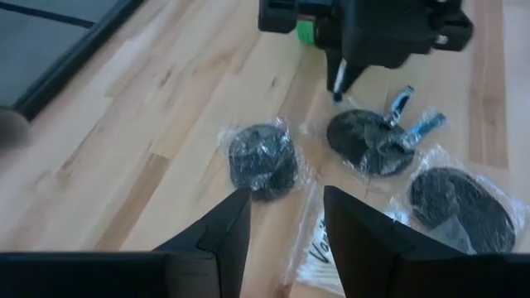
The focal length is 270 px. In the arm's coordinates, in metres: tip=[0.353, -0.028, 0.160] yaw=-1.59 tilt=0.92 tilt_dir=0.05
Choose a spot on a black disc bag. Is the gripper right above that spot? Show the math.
Black disc bag: pixel (261, 159)
Where the gripper would land: (295, 268)
Offset right in the image ~ -0.031 m
Offset up in the image ~ 0.110 m
Image right, in the arm's axes = (cos(yaw), sin(yaw)) = (cos(-1.59), sin(-1.59)) = (-0.019, -1.000)
Image up, in the arm's axes = (-sin(yaw), cos(yaw)) = (1.000, -0.019)
Move = offset right * image right + offset up * image up = -0.031 * (-0.019, -1.000) + 0.110 * (1.000, -0.019) = (0.111, 0.029) m
New position = tip + move = (0.353, -0.028) + (0.111, 0.029) = (0.464, 0.001) m
Distance to move = sqrt(0.111**2 + 0.029**2) = 0.115 m
Lined up (within 0.02 m)? 0.115 >= 0.02, so no
